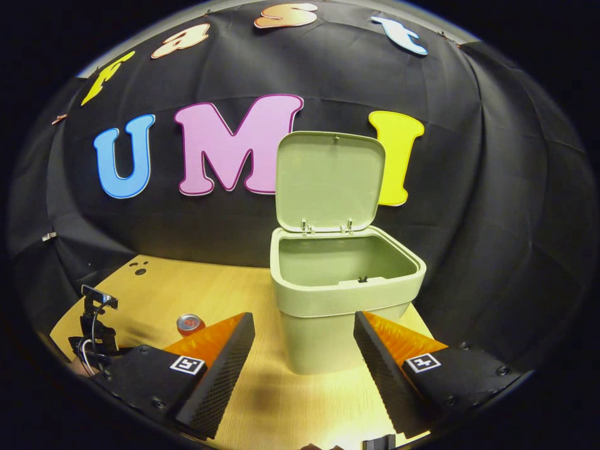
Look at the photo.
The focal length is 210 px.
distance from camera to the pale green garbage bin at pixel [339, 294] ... 19.1 centimetres.
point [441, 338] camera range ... 52.8 centimetres.
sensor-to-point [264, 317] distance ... 47.4 centimetres.
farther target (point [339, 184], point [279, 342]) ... Point [279, 342].
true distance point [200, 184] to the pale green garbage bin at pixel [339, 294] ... 49.4 centimetres.
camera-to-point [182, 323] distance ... 29.1 centimetres.
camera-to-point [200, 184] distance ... 50.5 centimetres.
